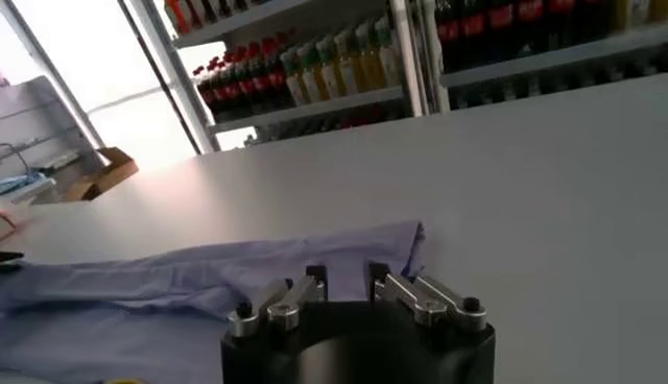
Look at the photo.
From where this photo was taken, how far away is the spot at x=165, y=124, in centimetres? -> Approximately 257.8 cm.
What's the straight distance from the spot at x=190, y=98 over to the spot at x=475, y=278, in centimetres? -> Approximately 239.7 cm.
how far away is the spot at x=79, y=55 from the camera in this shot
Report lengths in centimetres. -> Approximately 252.0 cm.
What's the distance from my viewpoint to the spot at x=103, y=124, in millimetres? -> Approximately 2838 mm.
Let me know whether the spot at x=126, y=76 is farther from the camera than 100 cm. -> Yes.
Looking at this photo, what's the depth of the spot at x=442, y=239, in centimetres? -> Approximately 34.7 cm.
